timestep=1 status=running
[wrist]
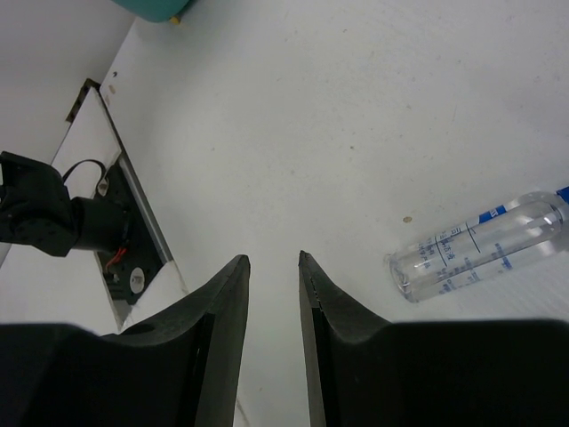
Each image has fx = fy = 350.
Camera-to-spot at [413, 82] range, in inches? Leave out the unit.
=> 9.5
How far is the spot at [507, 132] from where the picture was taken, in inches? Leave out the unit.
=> 7.9
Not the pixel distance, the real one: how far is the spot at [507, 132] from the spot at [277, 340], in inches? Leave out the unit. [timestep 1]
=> 8.4
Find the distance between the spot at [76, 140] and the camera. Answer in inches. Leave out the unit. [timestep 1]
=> 23.3
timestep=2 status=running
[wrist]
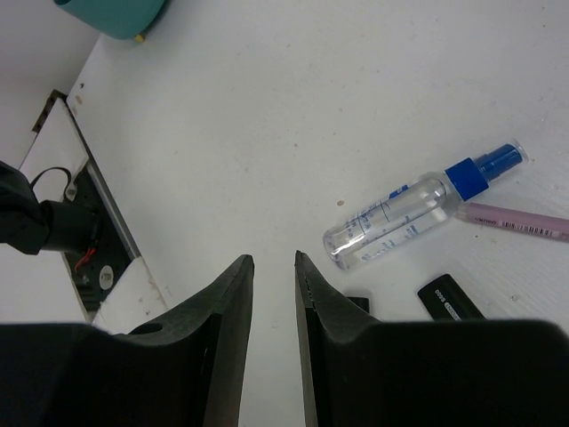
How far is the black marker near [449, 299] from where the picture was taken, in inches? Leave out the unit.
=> 8.2
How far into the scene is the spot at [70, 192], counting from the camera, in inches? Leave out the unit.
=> 20.2
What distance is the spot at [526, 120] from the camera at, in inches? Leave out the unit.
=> 8.3
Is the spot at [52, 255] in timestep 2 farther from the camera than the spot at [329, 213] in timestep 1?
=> Yes
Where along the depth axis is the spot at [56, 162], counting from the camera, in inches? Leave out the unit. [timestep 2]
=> 22.3
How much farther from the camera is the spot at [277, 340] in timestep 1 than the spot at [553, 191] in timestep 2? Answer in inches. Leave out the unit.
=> 3.1
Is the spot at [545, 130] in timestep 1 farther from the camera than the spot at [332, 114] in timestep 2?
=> No
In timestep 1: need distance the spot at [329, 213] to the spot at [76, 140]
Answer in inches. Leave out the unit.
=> 20.6
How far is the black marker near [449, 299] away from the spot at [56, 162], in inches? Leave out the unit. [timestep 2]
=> 23.9
